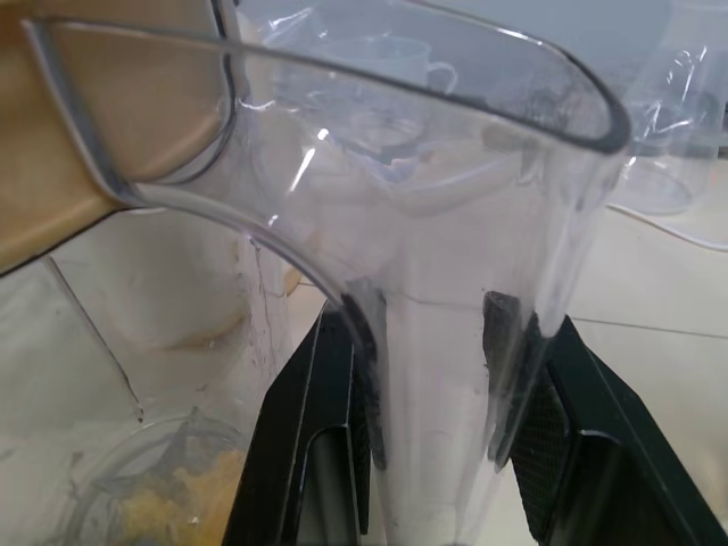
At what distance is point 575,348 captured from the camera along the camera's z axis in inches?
2.83

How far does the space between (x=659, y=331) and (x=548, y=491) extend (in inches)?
9.68

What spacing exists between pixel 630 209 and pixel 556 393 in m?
0.368

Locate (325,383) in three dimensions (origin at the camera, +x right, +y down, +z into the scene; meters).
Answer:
(-0.005, 0.016, 0.066)

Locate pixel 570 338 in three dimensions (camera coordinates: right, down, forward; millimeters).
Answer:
(35, 11, 74)

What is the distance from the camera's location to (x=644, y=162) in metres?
0.412

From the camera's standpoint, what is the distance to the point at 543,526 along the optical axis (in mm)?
69

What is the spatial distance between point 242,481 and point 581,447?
0.148 feet

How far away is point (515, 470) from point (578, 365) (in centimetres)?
2.2

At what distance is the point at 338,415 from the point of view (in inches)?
2.44

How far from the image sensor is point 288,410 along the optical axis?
0.063 metres

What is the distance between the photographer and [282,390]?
0.066 metres

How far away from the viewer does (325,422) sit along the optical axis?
61 millimetres

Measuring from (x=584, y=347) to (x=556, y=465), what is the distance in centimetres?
1.9

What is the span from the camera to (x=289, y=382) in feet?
0.218

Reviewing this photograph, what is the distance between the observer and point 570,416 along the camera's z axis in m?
0.062

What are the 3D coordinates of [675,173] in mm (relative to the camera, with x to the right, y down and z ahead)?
(294, -92, 415)
